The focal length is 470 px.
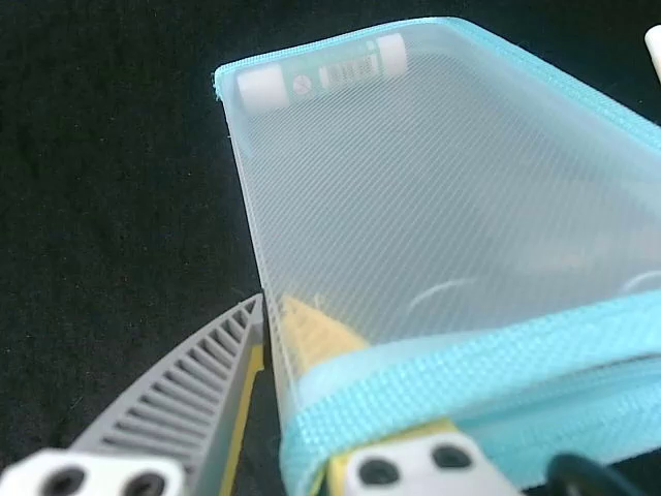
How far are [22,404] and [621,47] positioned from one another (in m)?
0.388

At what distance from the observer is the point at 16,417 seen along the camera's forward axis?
0.251m

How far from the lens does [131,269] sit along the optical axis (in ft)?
0.824

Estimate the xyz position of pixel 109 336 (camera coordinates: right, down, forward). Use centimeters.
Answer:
(-11.4, 5.1, 25.6)

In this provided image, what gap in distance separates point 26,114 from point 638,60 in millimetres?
350

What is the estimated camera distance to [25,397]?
25.1cm

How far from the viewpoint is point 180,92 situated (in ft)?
0.852

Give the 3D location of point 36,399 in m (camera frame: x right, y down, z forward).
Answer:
(-0.151, 0.084, 0.251)

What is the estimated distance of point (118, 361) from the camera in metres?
0.251

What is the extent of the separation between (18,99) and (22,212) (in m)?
0.063

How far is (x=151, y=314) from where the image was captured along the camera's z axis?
0.823ft

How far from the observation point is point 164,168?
0.829 ft

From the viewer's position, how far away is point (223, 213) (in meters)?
0.254

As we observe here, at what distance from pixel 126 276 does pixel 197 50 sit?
132 millimetres

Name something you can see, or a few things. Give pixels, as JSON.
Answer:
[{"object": "translucent ribbed pouch", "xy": [435, 206]}]
